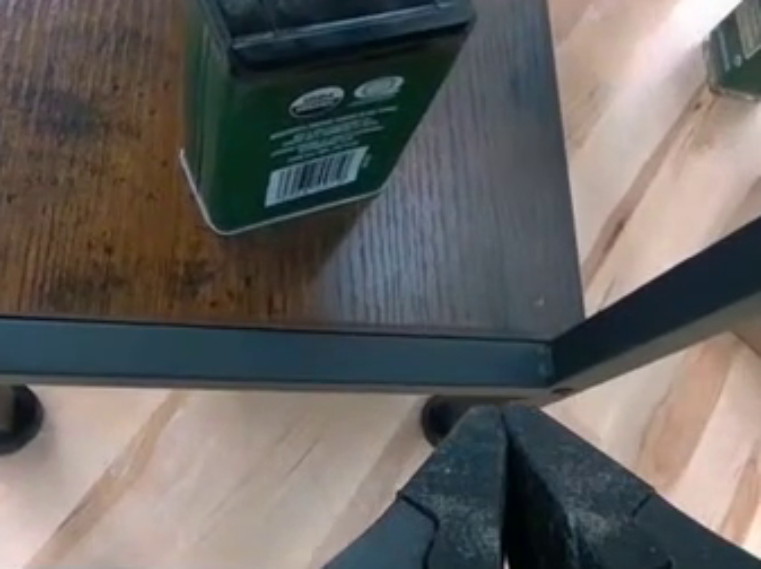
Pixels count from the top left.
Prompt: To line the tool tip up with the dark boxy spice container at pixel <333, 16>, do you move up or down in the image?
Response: up

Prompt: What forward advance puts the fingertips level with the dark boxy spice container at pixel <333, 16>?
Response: 2.8 inches

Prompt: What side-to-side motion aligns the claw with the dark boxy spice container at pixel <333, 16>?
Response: left by 1.2 inches

